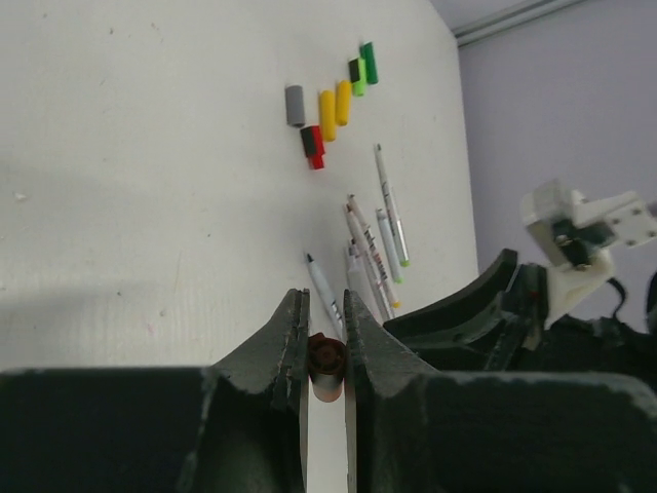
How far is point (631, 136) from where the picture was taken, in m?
0.62
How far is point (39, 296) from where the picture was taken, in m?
0.16
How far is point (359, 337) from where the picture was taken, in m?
0.10
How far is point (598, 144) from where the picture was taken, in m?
0.65
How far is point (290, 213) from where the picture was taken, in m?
0.30
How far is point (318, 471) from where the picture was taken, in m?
0.30
